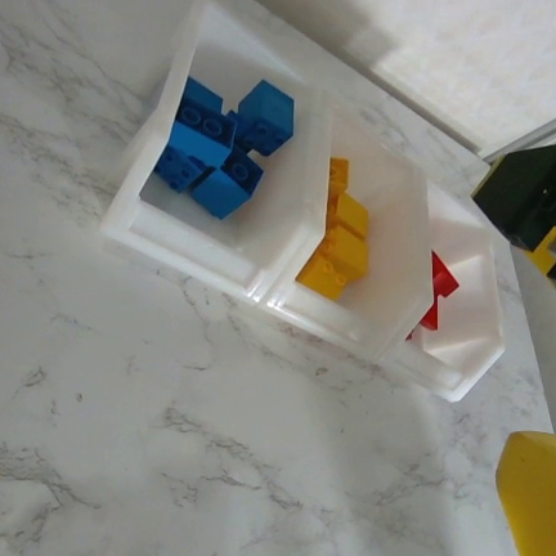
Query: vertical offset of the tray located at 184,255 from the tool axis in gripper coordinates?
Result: down by 6.0 centimeters
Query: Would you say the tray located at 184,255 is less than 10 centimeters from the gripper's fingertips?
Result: no
